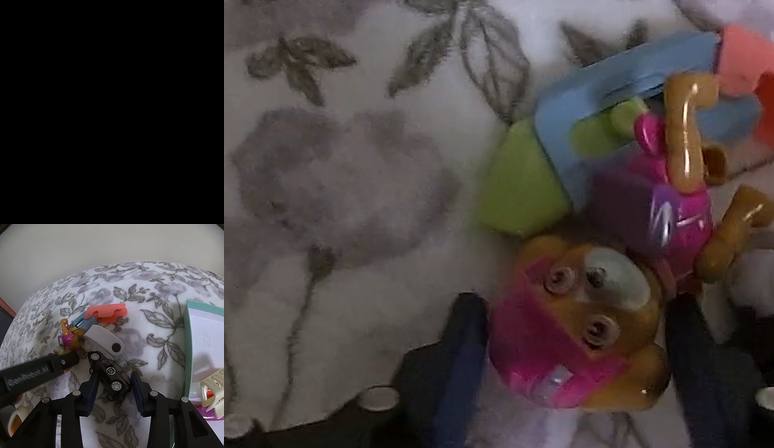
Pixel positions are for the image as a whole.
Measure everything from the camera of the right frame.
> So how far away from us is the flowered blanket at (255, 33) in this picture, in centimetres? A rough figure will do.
It's about 14 cm away.
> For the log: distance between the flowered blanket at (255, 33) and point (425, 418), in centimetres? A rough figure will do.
approx 13 cm
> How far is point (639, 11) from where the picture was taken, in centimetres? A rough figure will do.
Somewhere near 15 cm.
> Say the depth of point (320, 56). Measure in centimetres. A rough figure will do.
It's roughly 14 cm from the lens.
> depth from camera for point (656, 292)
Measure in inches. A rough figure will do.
About 4 in from the camera.
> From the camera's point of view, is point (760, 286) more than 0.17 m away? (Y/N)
N
